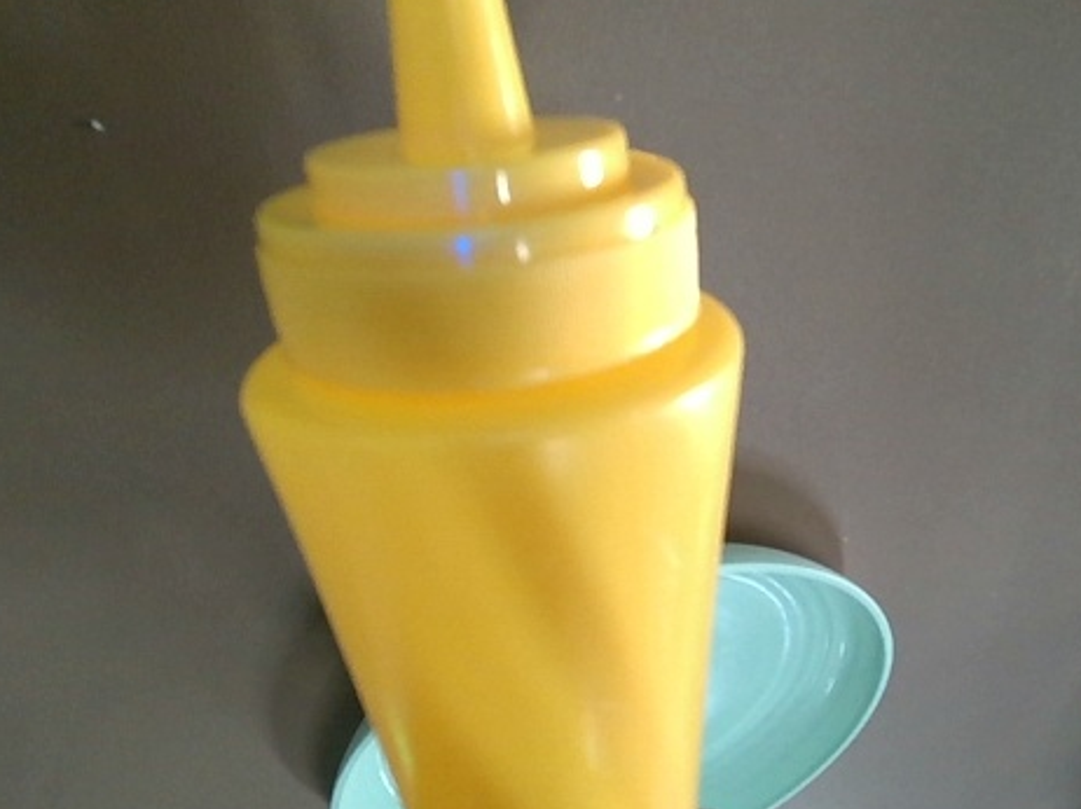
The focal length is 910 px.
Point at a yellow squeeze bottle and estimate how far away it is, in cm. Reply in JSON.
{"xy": [492, 396], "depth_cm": 6.8}
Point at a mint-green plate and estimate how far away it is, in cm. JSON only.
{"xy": [799, 669], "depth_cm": 34.9}
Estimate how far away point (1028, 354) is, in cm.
28.2
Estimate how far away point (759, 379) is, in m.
0.248
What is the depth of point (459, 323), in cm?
6.5
